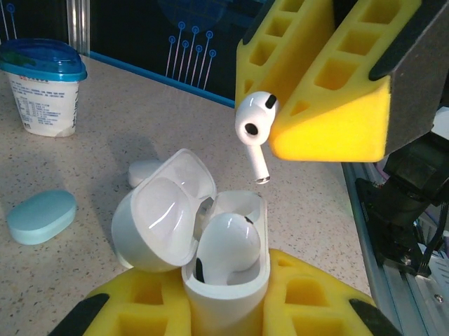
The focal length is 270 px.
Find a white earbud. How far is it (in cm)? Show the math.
Position in the image: (228, 250)
Edges: (198, 245), (259, 254)
Apparent size = √((259 - 198)² + (254 - 245)²) = 62 px
Real size ≈ 1.4 cm
Depth = focal length × real size / apparent size = 270 × 1.4 / 62 = 6.1 cm
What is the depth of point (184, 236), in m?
0.068
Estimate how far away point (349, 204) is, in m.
0.441
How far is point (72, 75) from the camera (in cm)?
34.0
